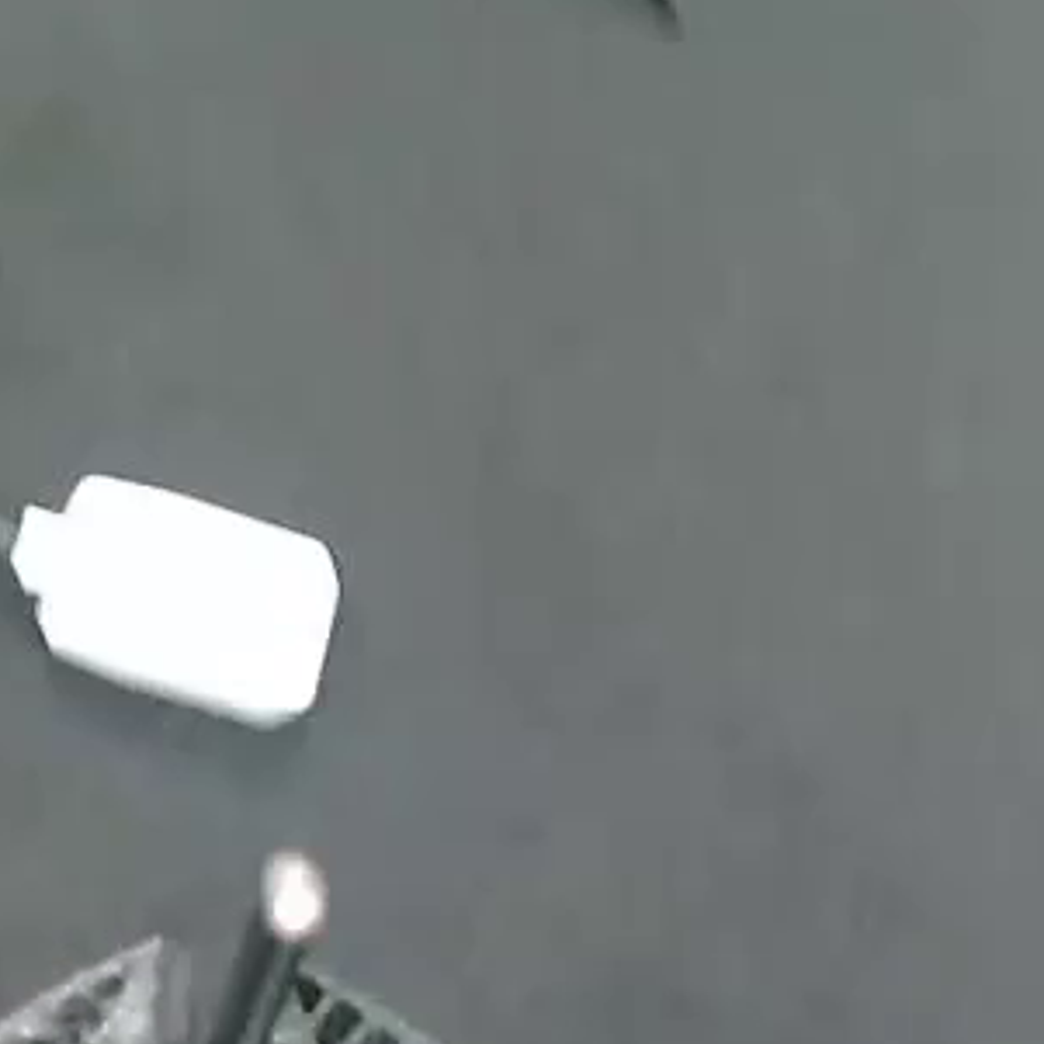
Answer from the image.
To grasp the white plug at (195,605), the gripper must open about 36 millimetres.
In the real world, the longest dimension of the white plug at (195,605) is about 63 millimetres.
